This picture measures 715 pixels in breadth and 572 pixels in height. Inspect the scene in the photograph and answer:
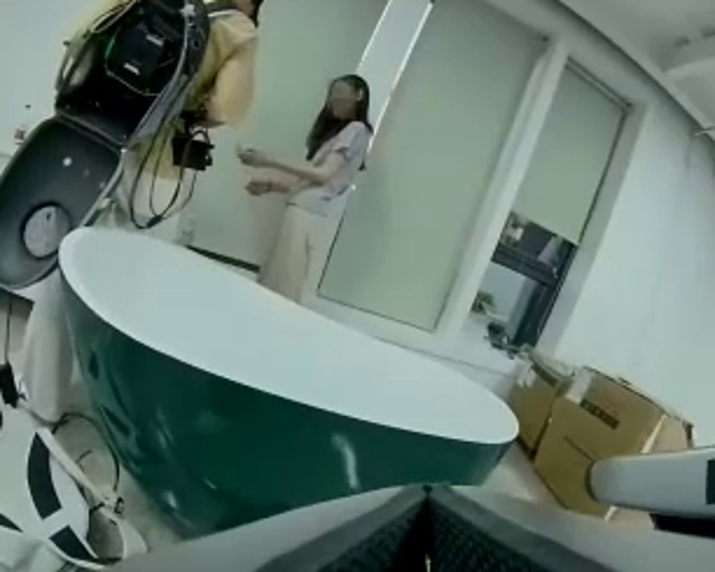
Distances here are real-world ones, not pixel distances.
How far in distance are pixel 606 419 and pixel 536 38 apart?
240.2 cm

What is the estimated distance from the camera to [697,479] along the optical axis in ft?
0.286

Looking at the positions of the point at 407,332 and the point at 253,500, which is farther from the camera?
the point at 407,332

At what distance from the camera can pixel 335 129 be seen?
5.328ft

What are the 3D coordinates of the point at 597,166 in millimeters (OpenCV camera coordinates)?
(1705, -913, 2149)

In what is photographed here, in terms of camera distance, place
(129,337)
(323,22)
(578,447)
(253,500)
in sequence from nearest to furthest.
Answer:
(129,337), (253,500), (578,447), (323,22)

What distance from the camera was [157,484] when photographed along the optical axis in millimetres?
689

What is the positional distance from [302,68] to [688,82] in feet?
8.493

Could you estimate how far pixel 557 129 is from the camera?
6.826 ft

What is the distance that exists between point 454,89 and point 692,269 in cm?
244.3

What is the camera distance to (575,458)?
4.492 feet

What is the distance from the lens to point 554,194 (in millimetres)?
2171

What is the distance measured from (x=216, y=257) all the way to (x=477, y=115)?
1.815 m

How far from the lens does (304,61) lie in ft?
6.260

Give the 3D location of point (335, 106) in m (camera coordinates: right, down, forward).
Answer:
(-0.124, -0.858, 1.619)

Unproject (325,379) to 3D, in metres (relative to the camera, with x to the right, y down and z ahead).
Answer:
(-0.097, 0.275, 1.028)

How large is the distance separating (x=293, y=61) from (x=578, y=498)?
277.4cm

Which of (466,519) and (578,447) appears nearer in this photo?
(466,519)

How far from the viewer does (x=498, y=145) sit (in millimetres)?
2055

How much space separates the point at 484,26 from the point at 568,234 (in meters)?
1.535

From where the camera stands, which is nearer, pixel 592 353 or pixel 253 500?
pixel 253 500

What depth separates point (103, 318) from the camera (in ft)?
1.784

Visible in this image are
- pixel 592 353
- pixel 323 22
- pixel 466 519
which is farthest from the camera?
pixel 592 353
